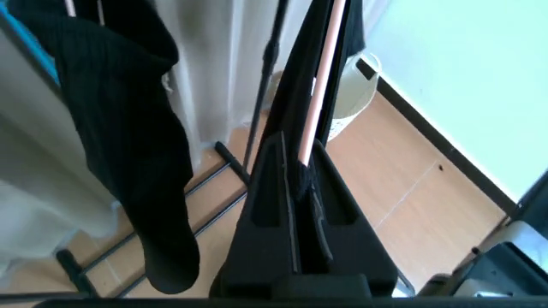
From the viewpoint of this photo, the spot at pixel column 416, row 70 is 1.4 meters away.
From the viewpoint of this photo, the spot at pixel column 213, row 244 is 1.2 meters away.
From the viewpoint of this photo, the spot at pixel column 507, row 133 is 1.3 meters away.
